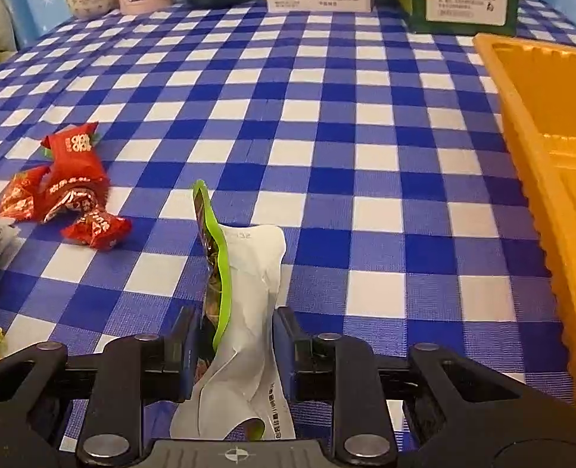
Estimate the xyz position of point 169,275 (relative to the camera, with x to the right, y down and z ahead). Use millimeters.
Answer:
(-60, 22, 221)

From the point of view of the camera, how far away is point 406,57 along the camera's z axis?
382 millimetres

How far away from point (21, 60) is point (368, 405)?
0.609 meters

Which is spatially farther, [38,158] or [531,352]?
[38,158]

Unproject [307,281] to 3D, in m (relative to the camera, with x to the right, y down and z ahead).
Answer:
(0.010, 0.023, 0.215)

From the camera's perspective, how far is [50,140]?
27.8cm

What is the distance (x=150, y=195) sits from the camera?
0.878 feet

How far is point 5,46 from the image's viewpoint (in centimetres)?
106.2

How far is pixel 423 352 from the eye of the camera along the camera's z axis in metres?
0.090

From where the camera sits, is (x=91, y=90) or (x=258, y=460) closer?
(x=258, y=460)

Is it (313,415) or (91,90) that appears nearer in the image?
(313,415)

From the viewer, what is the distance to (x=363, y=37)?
429 millimetres

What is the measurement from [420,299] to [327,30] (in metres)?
0.349

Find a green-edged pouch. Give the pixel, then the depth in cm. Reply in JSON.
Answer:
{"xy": [237, 305], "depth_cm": 13.5}

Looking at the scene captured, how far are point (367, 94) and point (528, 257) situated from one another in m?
0.185

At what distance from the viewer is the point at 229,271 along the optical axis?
0.138 meters

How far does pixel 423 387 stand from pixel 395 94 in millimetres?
296

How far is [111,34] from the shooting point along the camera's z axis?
0.509 m
